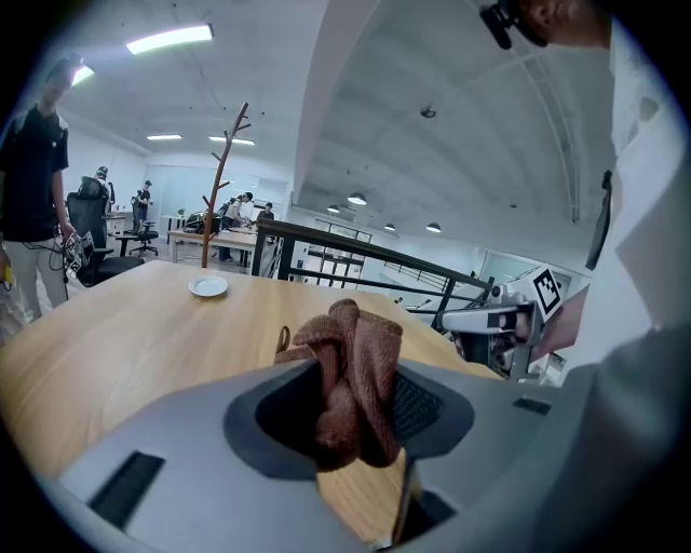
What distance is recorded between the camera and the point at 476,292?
13.126 ft

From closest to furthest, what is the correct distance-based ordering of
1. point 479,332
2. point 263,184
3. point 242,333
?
point 479,332, point 242,333, point 263,184

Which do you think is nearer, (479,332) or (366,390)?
(366,390)

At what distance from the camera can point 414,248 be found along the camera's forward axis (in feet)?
21.573

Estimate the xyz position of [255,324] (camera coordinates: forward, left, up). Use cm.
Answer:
(36.5, 22.6, -12.0)

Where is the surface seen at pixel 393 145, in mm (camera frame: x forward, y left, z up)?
(3052, -1066, 2993)

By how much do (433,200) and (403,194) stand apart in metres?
1.039

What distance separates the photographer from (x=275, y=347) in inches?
12.36

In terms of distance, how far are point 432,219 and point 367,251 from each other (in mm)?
5994

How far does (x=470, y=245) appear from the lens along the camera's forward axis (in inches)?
200.05

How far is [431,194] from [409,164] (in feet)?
4.841

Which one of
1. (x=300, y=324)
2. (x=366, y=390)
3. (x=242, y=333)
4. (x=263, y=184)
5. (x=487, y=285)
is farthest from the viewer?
(x=263, y=184)

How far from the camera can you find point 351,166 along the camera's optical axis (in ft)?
13.825

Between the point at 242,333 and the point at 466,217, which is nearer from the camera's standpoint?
the point at 242,333

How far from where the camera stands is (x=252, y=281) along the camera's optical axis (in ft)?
2.014

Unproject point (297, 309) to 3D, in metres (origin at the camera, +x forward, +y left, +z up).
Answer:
(0.504, 0.157, -0.106)

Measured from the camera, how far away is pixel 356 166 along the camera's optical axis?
4.169 meters

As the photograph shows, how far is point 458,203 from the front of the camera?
451.7 cm

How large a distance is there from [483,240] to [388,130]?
448.0 centimetres

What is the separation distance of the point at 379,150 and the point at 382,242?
13.824ft

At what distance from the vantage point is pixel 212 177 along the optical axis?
327.6 cm

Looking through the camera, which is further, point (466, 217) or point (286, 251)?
point (466, 217)

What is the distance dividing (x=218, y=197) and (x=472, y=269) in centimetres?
841.0
